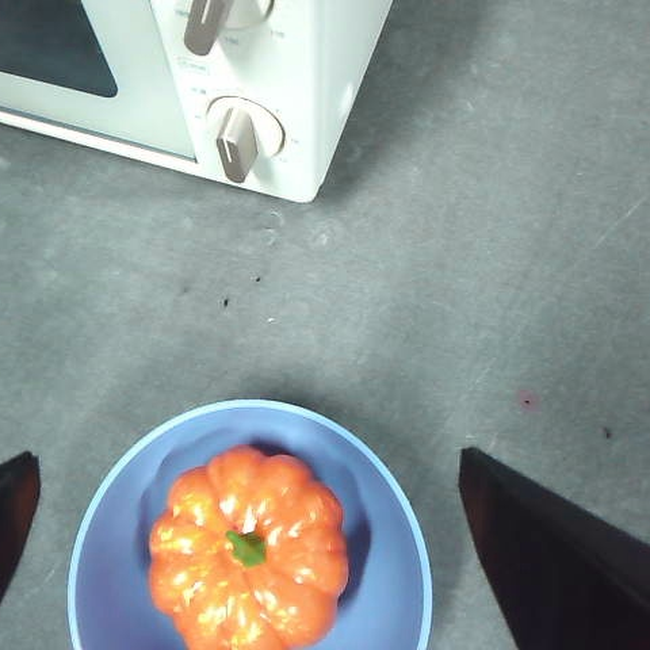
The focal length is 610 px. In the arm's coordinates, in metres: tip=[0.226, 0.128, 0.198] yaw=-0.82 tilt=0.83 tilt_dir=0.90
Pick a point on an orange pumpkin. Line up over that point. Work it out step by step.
Orange pumpkin: pixel (248, 549)
Going straight down, the gripper lands at: (298, 536)
Gap right in the picture ≈ -0.018 m
Gap up in the picture ≈ -0.005 m
Picture right, in the arm's axes = (cos(yaw), sin(yaw)) = (cos(-0.82), sin(-0.82)) = (0.682, -0.731)
Picture up, in the arm's axes = (-sin(yaw), cos(yaw)) = (0.731, 0.682)
Move = gap right · picture right + gap up · picture up = -0.018 · (0.682, -0.731) + (-0.005) · (0.731, 0.682) = (-0.016, 0.010) m
Target = tip + move = (0.226, 0.128) + (-0.016, 0.010) = (0.210, 0.138) m
Length of the move = √((-0.016)² + 0.010²) = 0.019 m
Lined up before moving (within 0.02 m)? 0.019 < 0.02, so yes
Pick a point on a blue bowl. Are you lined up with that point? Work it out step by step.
Blue bowl: pixel (123, 503)
Going straight down, the gripper lands at: (298, 536)
Gap right in the picture ≈ -0.073 m
Gap up in the picture ≈ 0.015 m
Picture right, in the arm's axes = (cos(yaw), sin(yaw)) = (cos(-0.82), sin(-0.82)) = (0.682, -0.731)
Picture up, in the arm's axes = (-sin(yaw), cos(yaw)) = (0.731, 0.682)
Move = gap right · picture right + gap up · picture up = -0.073 · (0.682, -0.731) + 0.015 · (0.731, 0.682) = (-0.039, 0.064) m
Target = tip + move = (0.226, 0.128) + (-0.039, 0.064) = (0.187, 0.192) m
Length of the move = √((-0.039)² + 0.064²) = 0.075 m
Lined up (within 0.02 m)? 0.075 ≥ 0.02, so no
